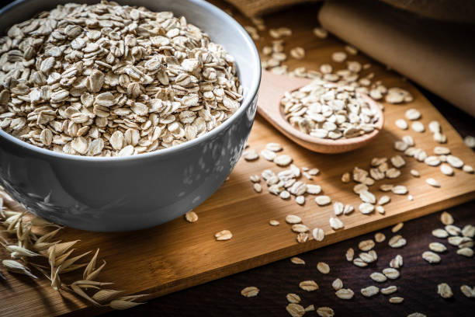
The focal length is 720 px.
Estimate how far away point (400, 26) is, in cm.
51.1
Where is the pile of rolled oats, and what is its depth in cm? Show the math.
Position in the image: (329, 110)
Edges: (280, 102), (379, 119)
Size in the image = sqrt((379 - 280)^2 + (119 - 102)^2) = 100 px
Physical size ≈ 6.2 cm
Distance from the camera = focal length * physical size / size in the image = 720 * 6.2 / 100 = 44.6 cm
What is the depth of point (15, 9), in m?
0.392
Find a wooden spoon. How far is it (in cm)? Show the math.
Position in the image: (300, 137)
Edges: (260, 92), (365, 144)
Size in the image = sqrt((365 - 260)^2 + (144 - 92)^2) = 117 px
Physical size ≈ 7.4 cm
Distance from the camera = focal length * physical size / size in the image = 720 * 7.4 / 117 = 45.5 cm
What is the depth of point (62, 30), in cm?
37.6
